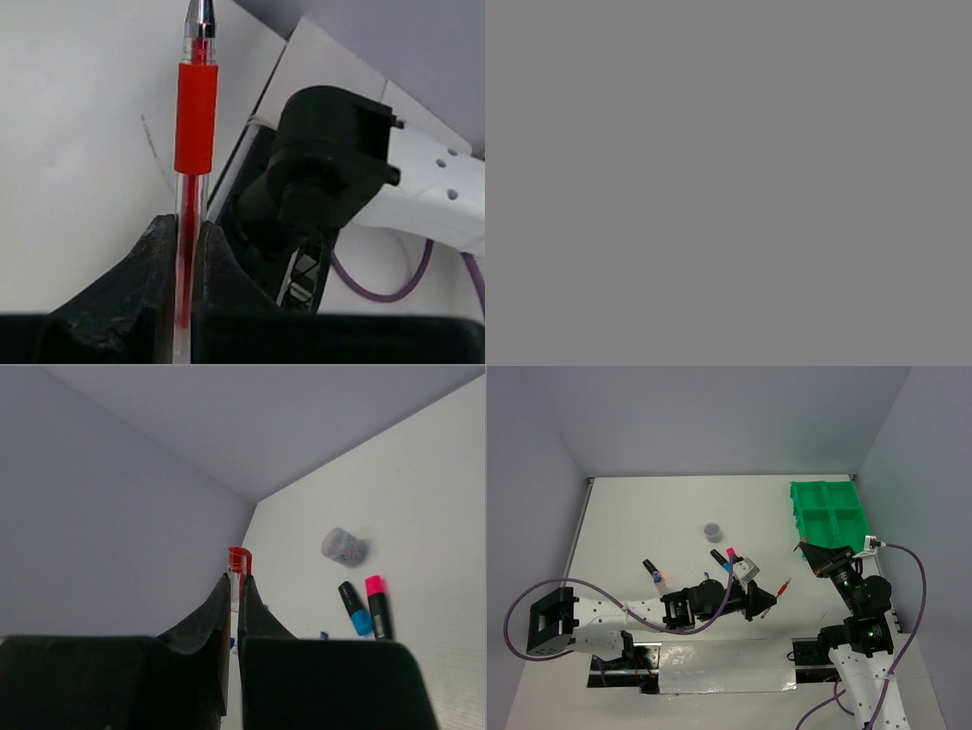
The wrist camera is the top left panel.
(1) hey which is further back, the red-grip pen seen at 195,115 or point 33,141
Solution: point 33,141
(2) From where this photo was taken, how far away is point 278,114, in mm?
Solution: 513mm
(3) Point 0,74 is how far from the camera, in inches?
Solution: 15.0in
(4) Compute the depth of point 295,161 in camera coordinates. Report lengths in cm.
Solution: 31.5cm
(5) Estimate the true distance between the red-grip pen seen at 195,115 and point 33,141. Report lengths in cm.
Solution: 27.9cm
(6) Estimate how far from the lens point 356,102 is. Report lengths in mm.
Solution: 337mm
